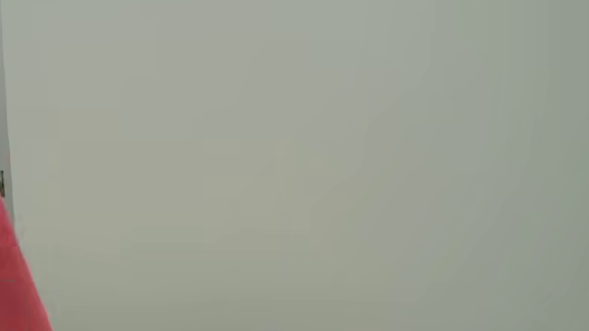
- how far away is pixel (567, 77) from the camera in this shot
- 811 mm
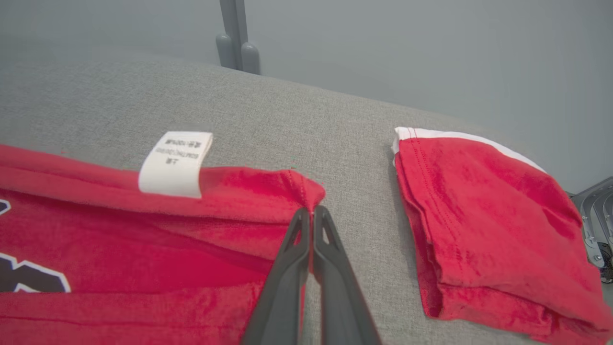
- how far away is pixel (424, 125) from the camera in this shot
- 271 mm
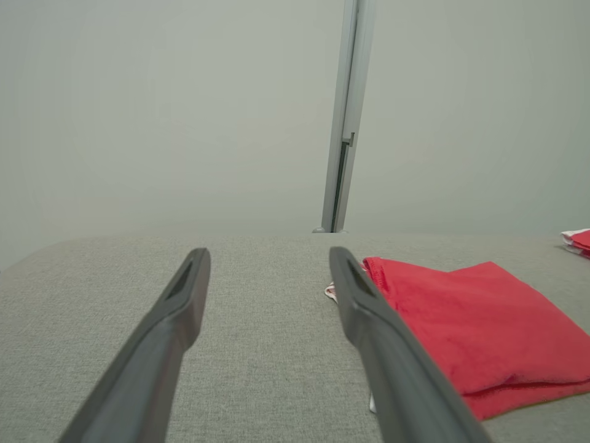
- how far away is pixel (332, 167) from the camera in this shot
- 802 mm
